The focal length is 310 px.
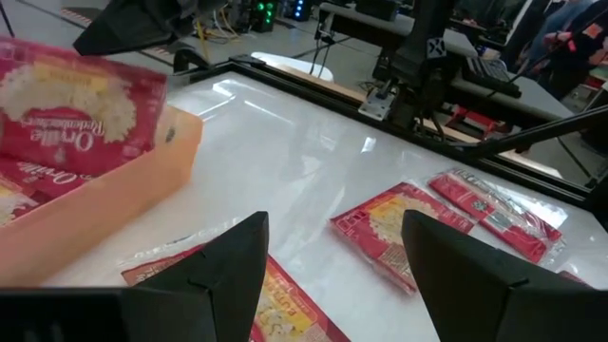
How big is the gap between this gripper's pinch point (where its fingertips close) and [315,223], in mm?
226

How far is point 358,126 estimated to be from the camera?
1.881 feet

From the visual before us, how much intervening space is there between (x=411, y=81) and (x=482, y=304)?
529 mm

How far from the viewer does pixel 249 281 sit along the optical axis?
8.5 cm

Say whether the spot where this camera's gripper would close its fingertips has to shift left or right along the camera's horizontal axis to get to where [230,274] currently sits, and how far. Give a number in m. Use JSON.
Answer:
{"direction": "left", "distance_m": 0.028}

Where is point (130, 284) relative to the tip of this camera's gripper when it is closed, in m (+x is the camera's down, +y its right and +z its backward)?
(0.059, -0.135, -0.107)

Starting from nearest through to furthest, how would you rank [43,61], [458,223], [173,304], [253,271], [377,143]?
[173,304] < [253,271] < [43,61] < [458,223] < [377,143]

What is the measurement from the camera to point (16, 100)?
279 mm

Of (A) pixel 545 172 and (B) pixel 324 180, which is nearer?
(B) pixel 324 180

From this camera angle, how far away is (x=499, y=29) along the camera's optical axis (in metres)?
3.024

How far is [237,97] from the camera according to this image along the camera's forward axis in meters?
0.548

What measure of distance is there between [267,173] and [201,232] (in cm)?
12.6

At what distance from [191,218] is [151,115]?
0.103 m

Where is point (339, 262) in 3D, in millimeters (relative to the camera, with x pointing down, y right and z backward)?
(85, 32, -295)

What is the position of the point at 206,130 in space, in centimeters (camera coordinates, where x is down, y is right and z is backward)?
(-6.1, -14.0, -43.2)

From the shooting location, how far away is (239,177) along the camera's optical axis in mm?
366

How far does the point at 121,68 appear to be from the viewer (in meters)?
0.276

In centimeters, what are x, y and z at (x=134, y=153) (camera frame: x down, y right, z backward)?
(-1.9, -15.8, -28.1)

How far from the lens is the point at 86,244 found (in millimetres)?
233

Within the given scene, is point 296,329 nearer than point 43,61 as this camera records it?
Yes

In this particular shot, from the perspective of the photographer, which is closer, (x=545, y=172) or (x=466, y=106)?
(x=545, y=172)

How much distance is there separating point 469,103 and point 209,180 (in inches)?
30.83

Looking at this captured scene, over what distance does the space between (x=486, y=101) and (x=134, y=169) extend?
2.871 ft

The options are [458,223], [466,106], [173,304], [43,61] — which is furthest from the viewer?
[466,106]

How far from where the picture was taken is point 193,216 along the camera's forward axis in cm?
29.7

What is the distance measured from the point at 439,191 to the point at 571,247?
0.190m

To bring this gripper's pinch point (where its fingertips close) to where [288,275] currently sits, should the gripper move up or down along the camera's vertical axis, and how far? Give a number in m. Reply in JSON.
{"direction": "down", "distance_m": 0.065}
